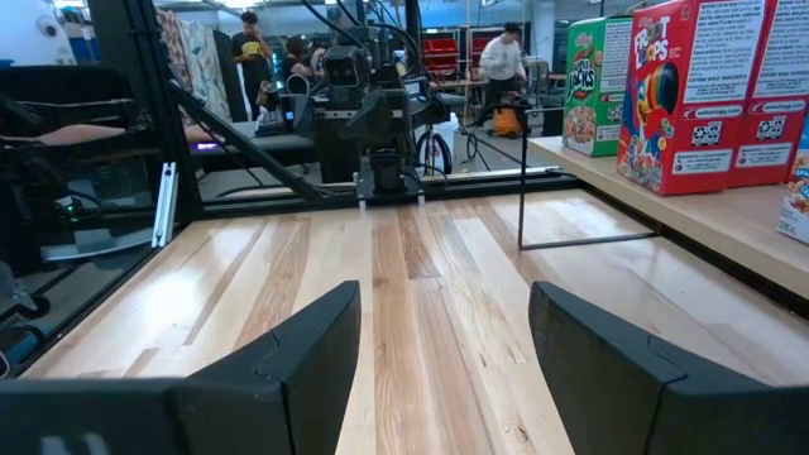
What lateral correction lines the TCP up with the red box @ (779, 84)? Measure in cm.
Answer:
22.3 cm right.
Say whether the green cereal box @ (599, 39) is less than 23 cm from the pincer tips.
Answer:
No.
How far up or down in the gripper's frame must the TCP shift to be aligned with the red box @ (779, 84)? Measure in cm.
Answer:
5.3 cm up.
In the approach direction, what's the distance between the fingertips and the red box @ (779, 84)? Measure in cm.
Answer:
17.8 cm.
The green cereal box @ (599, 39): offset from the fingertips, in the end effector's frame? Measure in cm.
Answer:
15.7 cm right / 8.8 cm up / 30.3 cm forward.
